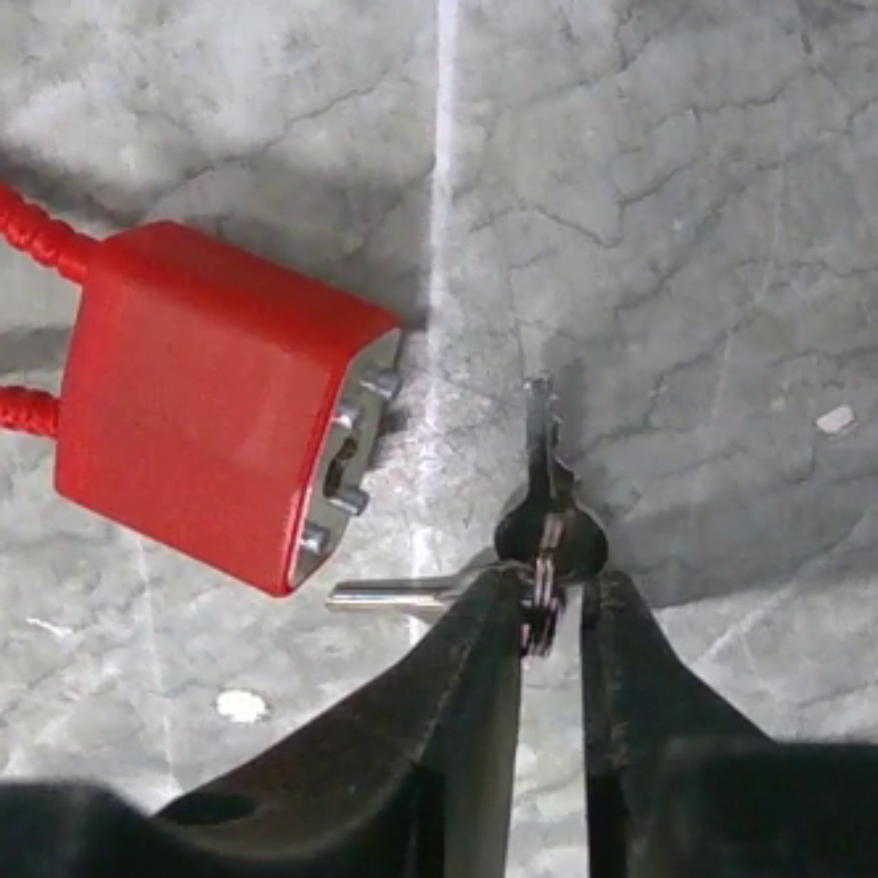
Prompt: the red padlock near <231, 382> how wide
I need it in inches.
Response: 1.3 inches

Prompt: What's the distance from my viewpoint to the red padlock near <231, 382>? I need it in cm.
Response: 12.0 centimeters

